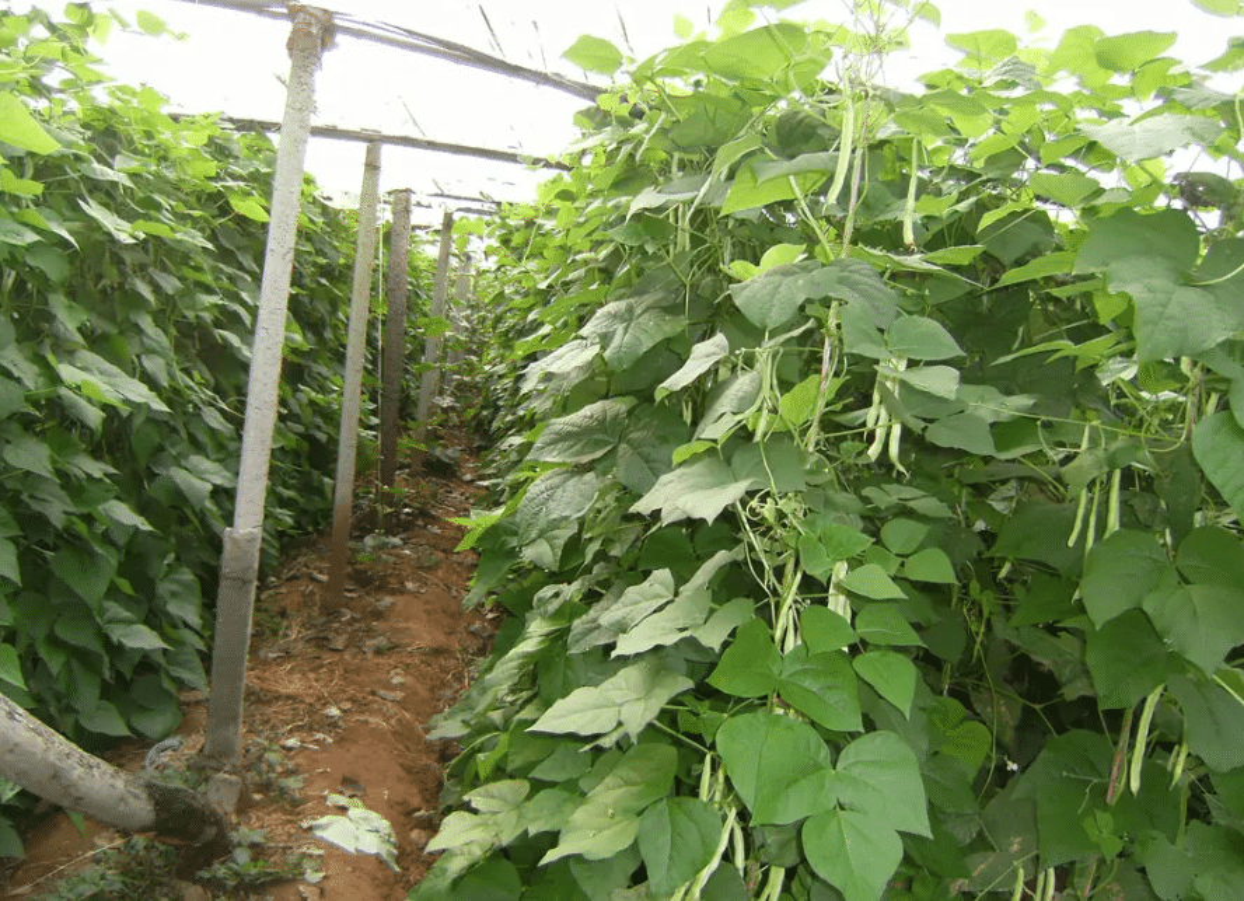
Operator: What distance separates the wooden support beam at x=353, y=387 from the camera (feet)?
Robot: 15.9 feet
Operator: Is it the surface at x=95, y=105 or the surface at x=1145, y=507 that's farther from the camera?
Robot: the surface at x=95, y=105
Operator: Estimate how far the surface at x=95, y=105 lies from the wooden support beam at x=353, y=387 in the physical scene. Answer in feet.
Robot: 5.2 feet
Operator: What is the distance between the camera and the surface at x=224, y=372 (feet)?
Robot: 14.3 feet
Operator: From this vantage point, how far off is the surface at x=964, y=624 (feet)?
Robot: 7.1 feet
